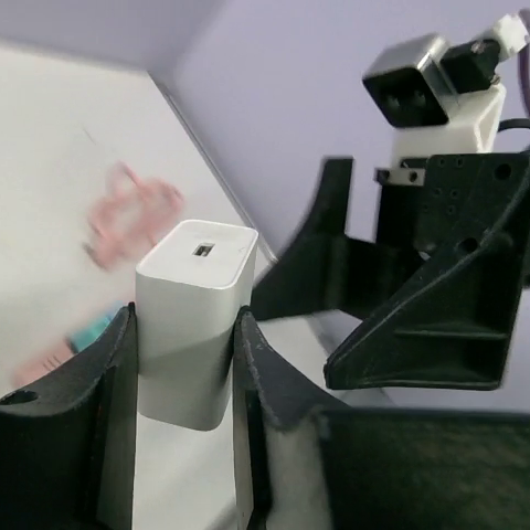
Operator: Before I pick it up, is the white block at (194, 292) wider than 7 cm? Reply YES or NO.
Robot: NO.
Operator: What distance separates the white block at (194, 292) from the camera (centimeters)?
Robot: 12.3 cm.
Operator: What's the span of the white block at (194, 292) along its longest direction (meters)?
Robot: 0.072 m.
